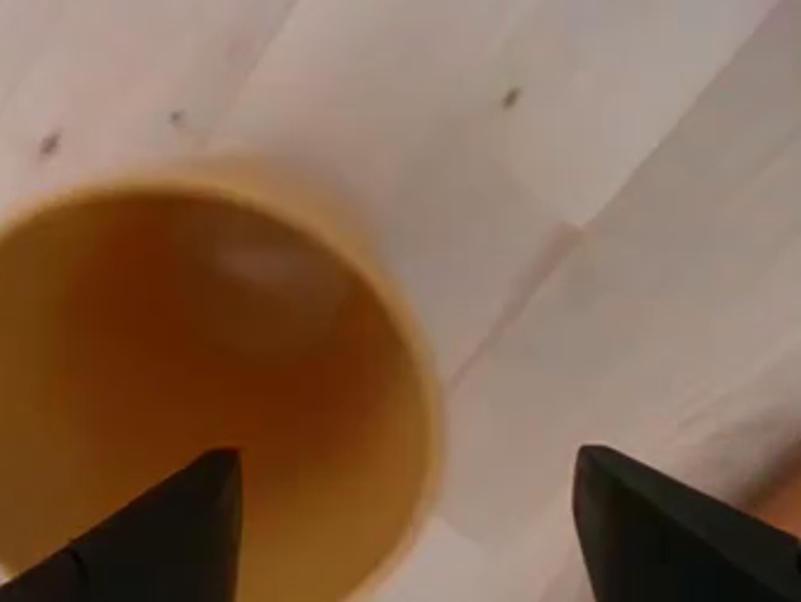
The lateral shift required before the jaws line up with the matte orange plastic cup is 5.6 cm left.
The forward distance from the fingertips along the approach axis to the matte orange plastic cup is 10.0 cm.
